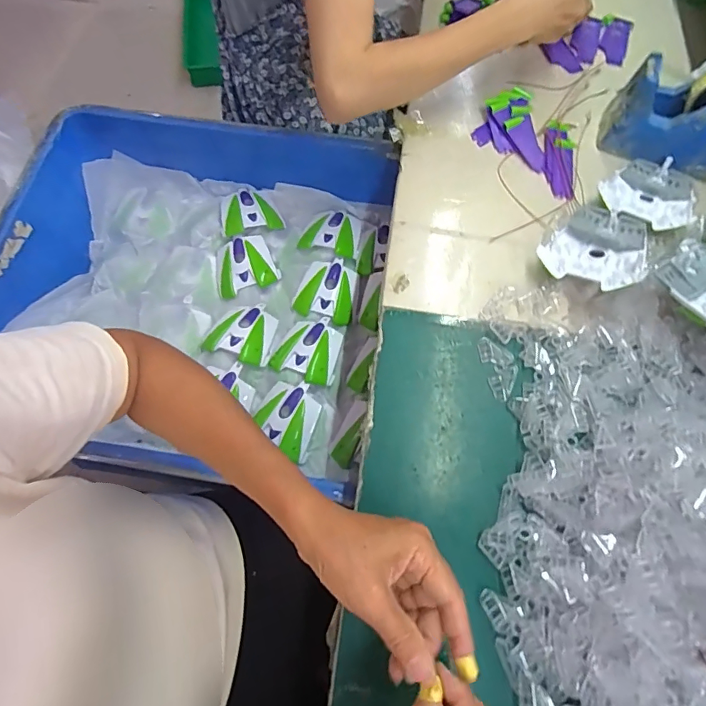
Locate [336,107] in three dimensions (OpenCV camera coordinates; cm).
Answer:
(-1.9, -28.2, 51.5)

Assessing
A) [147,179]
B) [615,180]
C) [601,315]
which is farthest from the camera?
[147,179]

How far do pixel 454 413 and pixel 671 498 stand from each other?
0.606 feet

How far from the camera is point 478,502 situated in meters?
0.433

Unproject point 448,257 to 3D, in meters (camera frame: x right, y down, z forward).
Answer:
(0.108, -0.108, 0.517)

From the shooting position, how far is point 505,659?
1.268 feet

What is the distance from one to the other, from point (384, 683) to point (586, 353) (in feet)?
1.124

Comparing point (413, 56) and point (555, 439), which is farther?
point (413, 56)

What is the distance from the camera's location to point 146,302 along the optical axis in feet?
2.257

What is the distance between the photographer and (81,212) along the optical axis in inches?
28.04

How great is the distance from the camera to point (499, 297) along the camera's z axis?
49.4 cm

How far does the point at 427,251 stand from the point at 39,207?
21.39 inches

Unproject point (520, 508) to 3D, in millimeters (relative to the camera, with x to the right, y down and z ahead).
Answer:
(148, 136, 419)

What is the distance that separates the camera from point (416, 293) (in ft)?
1.643

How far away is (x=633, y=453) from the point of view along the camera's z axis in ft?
1.325

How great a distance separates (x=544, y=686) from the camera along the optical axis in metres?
0.377

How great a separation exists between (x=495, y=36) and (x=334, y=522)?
533mm

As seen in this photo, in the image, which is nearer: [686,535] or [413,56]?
[686,535]

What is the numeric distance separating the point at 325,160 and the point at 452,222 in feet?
0.809

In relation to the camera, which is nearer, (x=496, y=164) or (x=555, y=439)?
(x=555, y=439)

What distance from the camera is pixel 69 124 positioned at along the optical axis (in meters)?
0.654

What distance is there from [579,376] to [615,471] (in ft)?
0.294

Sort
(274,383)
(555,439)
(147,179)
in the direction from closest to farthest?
(555,439), (274,383), (147,179)
